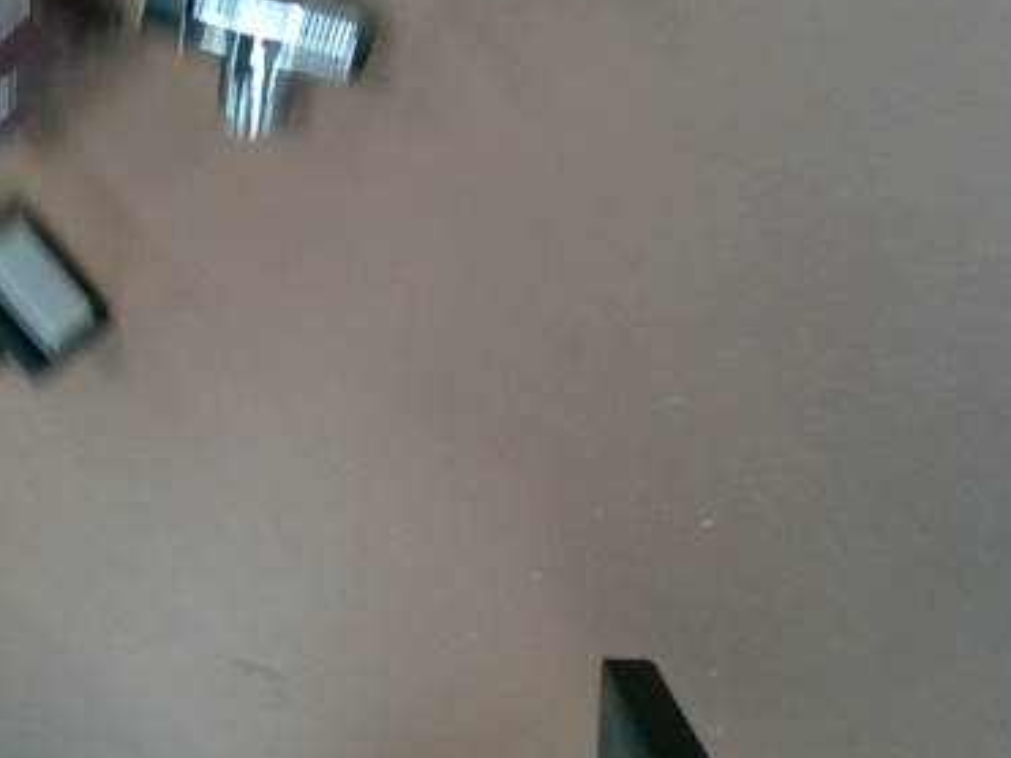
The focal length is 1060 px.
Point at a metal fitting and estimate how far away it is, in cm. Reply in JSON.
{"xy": [276, 34], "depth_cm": 26.1}
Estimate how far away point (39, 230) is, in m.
0.35
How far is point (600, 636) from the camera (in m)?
0.34
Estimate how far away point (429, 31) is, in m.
0.27
